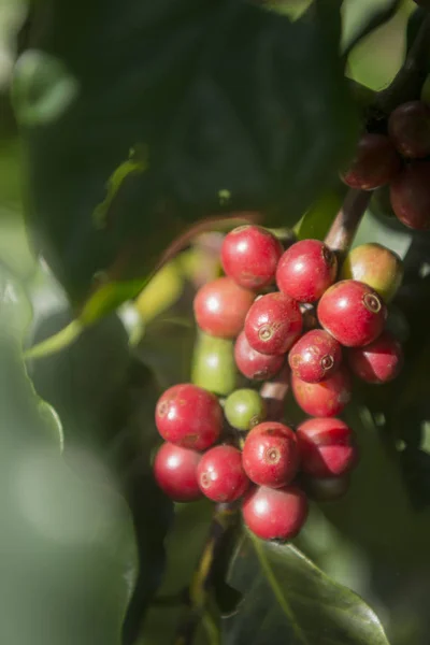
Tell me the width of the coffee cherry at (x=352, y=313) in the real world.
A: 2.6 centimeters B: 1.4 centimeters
B
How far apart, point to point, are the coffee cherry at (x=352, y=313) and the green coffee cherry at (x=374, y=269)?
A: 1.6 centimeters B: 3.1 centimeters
A
